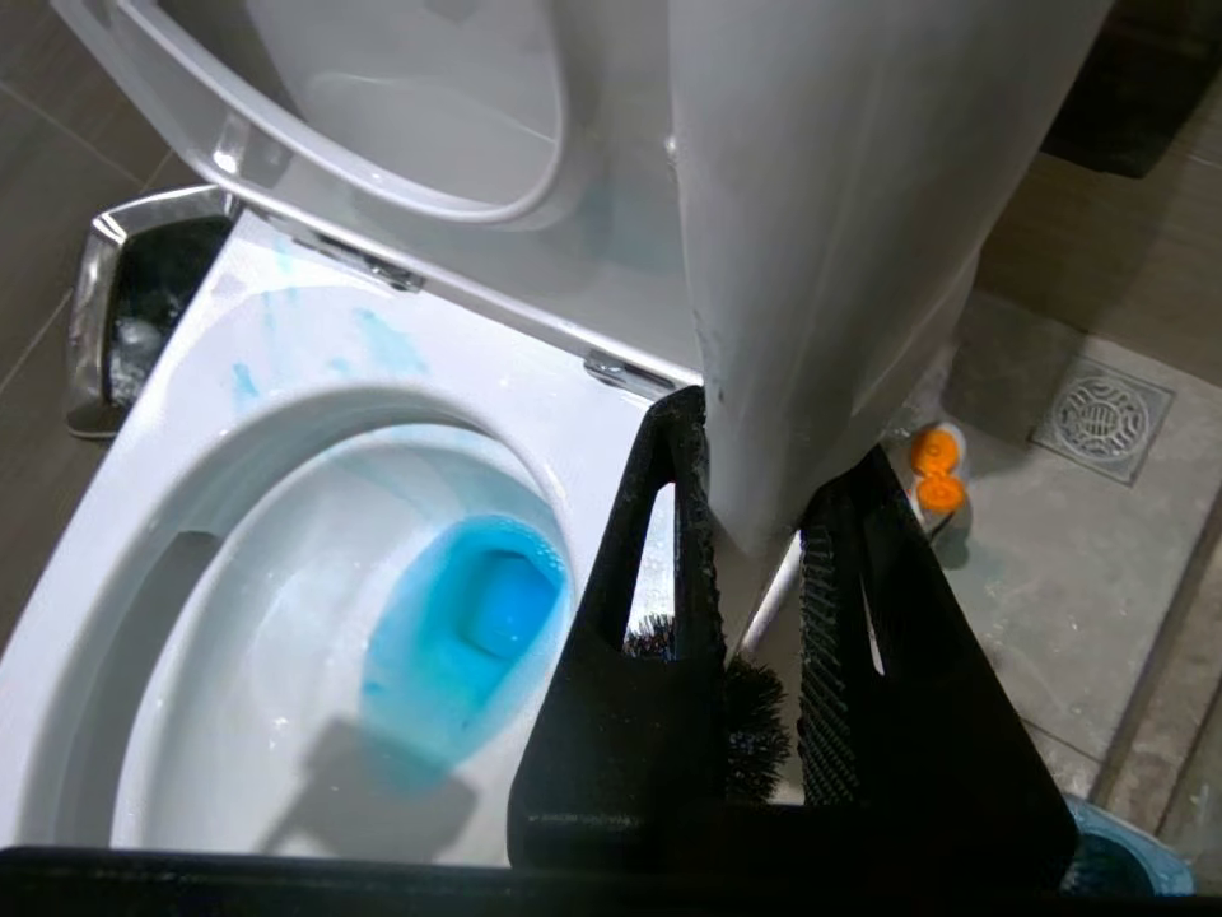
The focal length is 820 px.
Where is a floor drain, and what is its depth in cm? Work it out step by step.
Location: (1101, 419)
Edge pixels: (1056, 394), (1152, 438)
Span in pixels = sqrt((1152 - 1056)**2 + (438 - 394)**2) = 106 px
Real span ~ 9.5 cm
Distance = focal length * real span / span in pixels = 820 * 9.5 / 106 = 73.5 cm
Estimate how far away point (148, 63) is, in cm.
37.3
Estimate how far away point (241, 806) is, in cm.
52.1
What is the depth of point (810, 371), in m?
0.077
